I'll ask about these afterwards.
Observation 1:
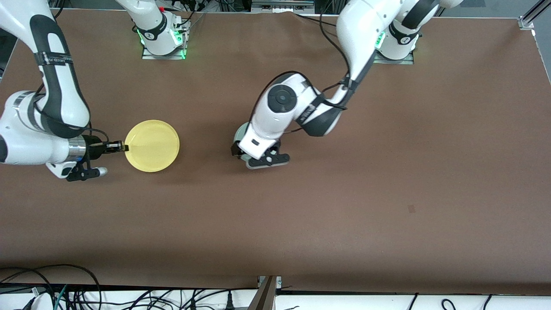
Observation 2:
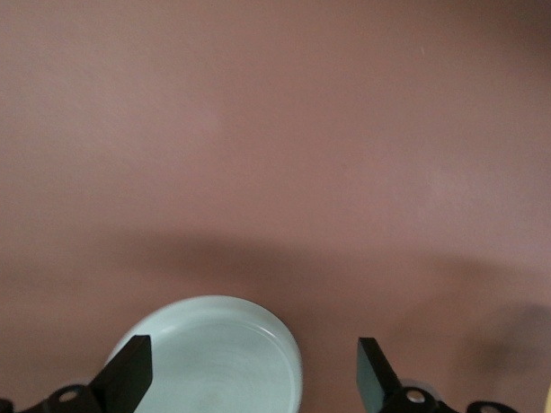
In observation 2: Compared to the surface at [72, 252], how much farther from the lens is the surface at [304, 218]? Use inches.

2.0

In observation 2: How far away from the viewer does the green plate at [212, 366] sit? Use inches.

11.1

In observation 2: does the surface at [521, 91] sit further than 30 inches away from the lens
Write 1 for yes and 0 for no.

0

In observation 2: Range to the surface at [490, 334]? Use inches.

14.8

